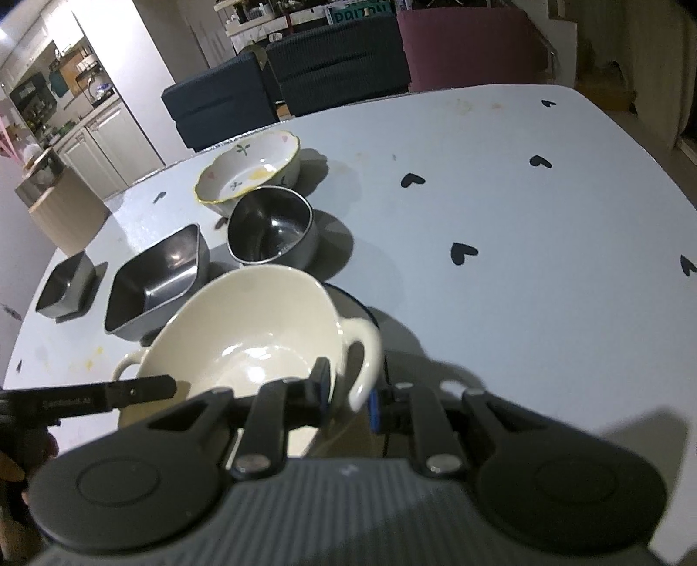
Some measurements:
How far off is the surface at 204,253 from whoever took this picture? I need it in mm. 318 mm
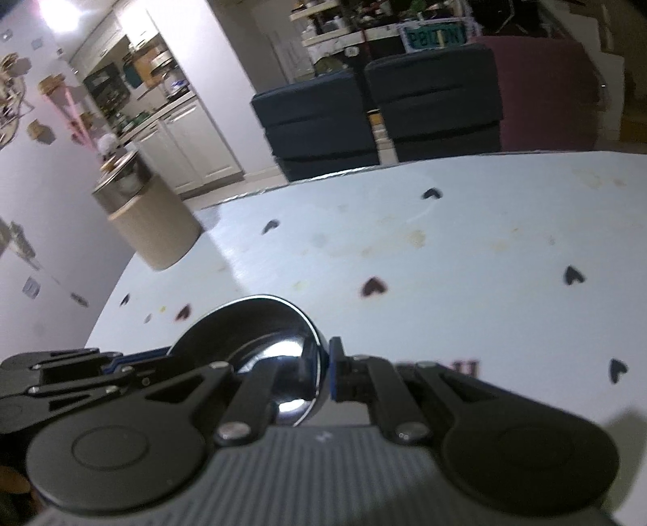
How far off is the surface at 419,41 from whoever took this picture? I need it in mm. 1225 mm
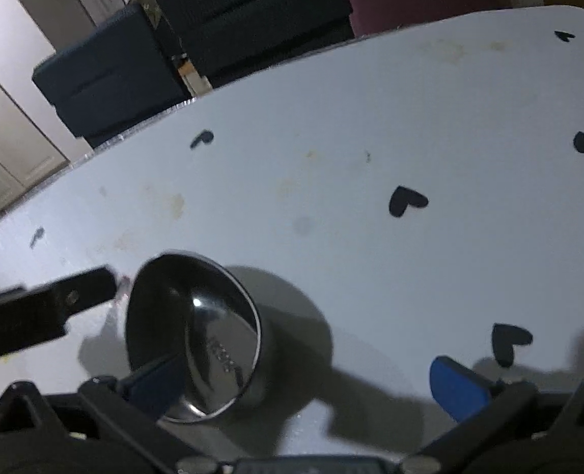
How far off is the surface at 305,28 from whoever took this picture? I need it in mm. 730 mm
